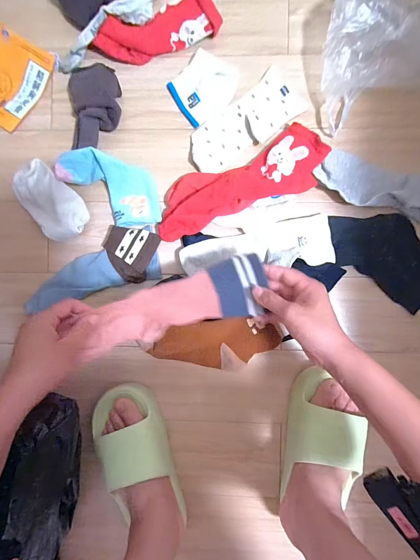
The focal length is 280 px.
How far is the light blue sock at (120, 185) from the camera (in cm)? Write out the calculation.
Endpoints: (69, 150), (158, 223)
Real size ≈ 18.3 cm
Size in the image = sqrt((158 - 69)^2 + (223 - 150)^2) = 115 px
Distance = focal length * real size / size in the image = 280 * 18.3 / 115 = 44.6 cm
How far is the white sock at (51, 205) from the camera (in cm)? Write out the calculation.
Endpoints: (23, 166), (78, 235)
Real size ≈ 14.7 cm
Size in the image = sqrt((78 - 23)^2 + (235 - 166)^2) = 88 px
Distance = focal length * real size / size in the image = 280 * 14.7 / 88 = 46.8 cm
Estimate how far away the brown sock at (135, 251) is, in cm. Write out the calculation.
Endpoints: (145, 229), (126, 282)
Real size ≈ 9.4 cm
Size in the image = sqrt((145 - 126)^2 + (282 - 229)^2) = 56 px
Distance = focal length * real size / size in the image = 280 * 9.4 / 56 = 47.0 cm
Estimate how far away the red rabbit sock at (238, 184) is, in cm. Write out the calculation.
Endpoints: (158, 231), (331, 148)
Real size ≈ 30.4 cm
Size in the image = sqrt((331 - 158)^2 + (231 - 148)^2) = 192 px
Distance = focal length * real size / size in the image = 280 * 30.4 / 192 = 44.3 cm
